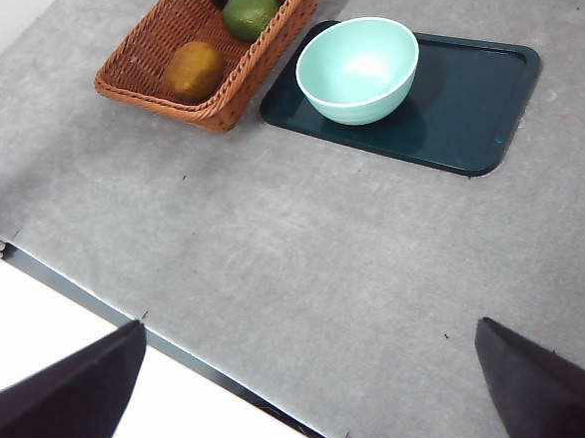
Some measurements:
Which of the point at (572,349) and the plate located at (463,97) is the camera farther from? The plate located at (463,97).
Which is the far one, the point at (296,388) or the smooth green fruit located at (249,14)? The smooth green fruit located at (249,14).
Would you say the point at (334,124) or the point at (27,380) is farther from the camera? The point at (334,124).
How far off is the golden fruit located at (194,71) from whoever took this picture, in cm? No need to be exact. Write numbers in words. Fifty centimetres.
Compute the depth of the point at (567,79) in camera coordinates. I need it in cm. No need to be exact. Write numbers in words. Forty-three centimetres.
Find the depth of the point at (285,216). I need it in cm. No need to be exact. Write numbers in words. Forty-four centimetres.
distance from camera to the point at (11,128), in cm? No need to be exact. Write numbers in words. Sixty-four centimetres.
